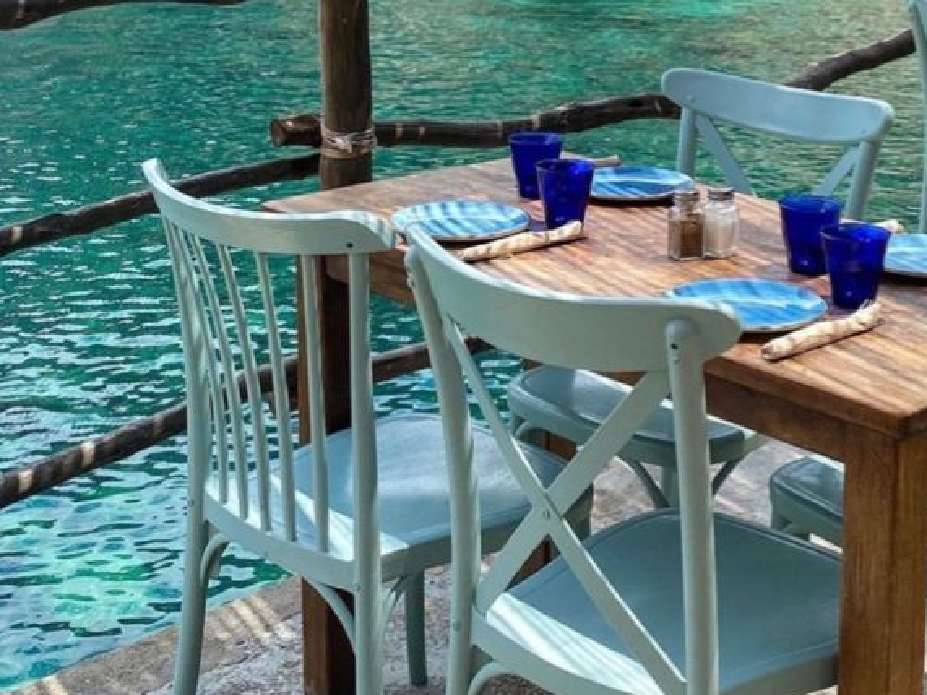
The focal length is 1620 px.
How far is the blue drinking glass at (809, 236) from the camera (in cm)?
175.0
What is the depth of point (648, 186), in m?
2.096
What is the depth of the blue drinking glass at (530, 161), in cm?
205.9
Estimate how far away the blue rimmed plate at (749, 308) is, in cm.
162.2
